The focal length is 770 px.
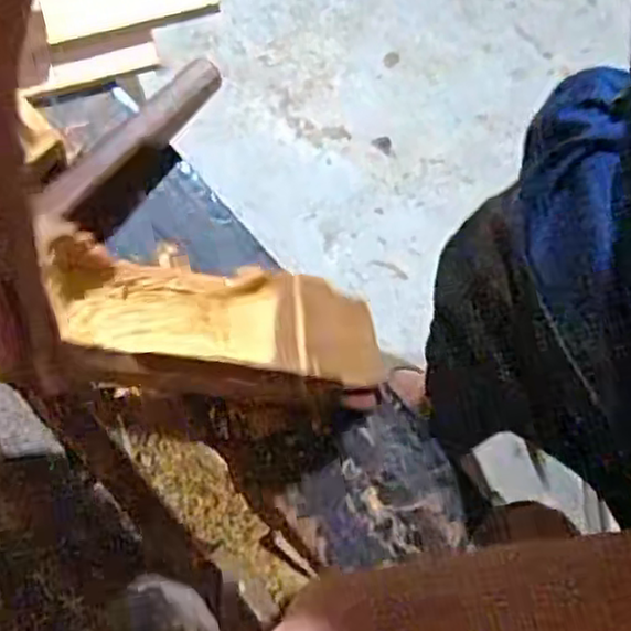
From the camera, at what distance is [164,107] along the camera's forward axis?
2.025 ft

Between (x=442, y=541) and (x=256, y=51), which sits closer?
(x=442, y=541)

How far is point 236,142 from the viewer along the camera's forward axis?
133.8cm

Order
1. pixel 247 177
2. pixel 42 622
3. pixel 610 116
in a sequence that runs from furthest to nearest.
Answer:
1. pixel 247 177
2. pixel 42 622
3. pixel 610 116

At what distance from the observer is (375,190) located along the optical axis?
1.35 metres

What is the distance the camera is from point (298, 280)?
21.99 inches

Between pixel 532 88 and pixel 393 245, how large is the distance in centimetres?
38.5

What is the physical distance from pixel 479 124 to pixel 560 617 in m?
1.18

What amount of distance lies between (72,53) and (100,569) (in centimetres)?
42.3

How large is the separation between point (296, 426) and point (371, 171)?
2.751 feet

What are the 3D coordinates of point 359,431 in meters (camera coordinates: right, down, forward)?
(0.031, 0.090, 0.604)

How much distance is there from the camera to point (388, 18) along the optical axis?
143.4 cm

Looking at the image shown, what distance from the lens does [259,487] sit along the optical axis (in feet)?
1.92

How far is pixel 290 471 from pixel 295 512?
0.03m

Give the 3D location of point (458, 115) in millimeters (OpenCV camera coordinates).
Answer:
(245, -352, 1395)

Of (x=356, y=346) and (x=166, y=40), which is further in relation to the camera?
(x=166, y=40)

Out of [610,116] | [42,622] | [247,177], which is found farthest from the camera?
[247,177]

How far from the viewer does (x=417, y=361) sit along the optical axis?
1279mm

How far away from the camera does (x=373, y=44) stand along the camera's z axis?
1414 millimetres

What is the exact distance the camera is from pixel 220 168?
1.33 m

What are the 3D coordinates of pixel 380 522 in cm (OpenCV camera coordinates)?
(4.6, 15.5, 59.2)

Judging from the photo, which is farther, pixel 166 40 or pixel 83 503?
pixel 166 40

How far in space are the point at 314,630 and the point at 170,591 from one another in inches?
11.08
